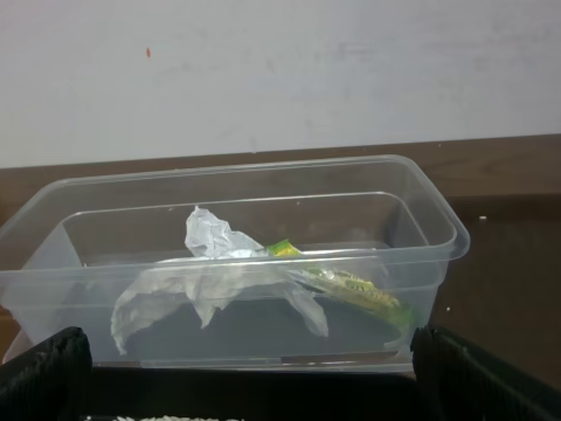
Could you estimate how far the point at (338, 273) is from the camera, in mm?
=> Around 231mm.
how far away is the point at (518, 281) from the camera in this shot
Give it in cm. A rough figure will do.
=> Around 34cm.
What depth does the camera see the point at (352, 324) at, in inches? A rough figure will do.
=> Around 11in.
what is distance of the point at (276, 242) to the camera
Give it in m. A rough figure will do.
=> Around 0.38m.
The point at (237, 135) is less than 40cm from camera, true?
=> Nope.
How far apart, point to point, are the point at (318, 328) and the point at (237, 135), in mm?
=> Around 413mm.
